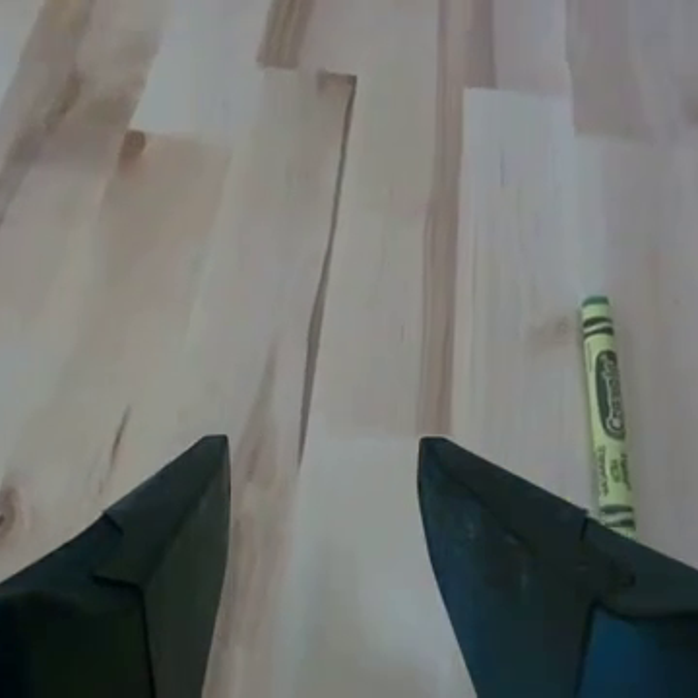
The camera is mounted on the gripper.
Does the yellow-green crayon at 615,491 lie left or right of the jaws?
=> Right.
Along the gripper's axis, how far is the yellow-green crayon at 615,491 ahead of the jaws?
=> 5.6 cm.
